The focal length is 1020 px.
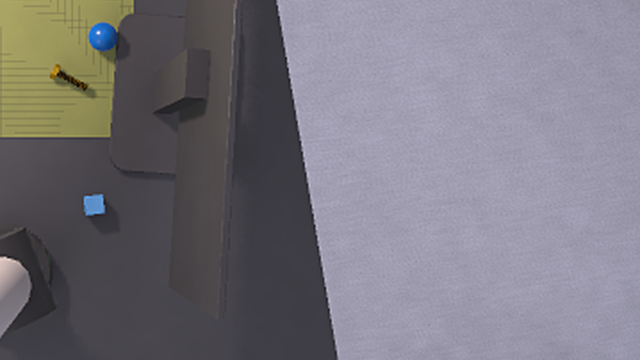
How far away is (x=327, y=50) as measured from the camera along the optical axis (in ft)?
7.53

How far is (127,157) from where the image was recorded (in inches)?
53.86

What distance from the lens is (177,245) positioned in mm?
1265

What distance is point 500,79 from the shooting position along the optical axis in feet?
7.92

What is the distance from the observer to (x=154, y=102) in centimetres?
136.2

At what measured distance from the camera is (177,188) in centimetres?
129.3
